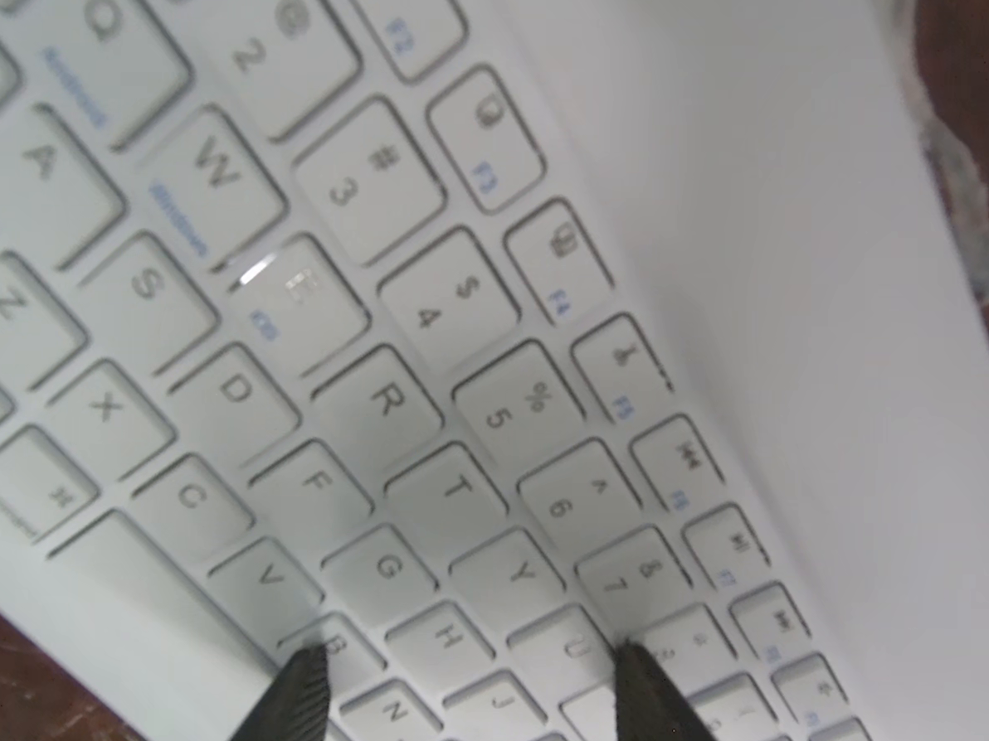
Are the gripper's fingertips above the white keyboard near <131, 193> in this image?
no
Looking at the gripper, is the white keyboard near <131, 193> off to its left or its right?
left
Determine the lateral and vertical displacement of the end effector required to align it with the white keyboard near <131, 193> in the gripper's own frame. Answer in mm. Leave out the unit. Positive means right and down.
[-41, -74]
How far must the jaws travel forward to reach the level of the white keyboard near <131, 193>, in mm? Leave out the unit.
8
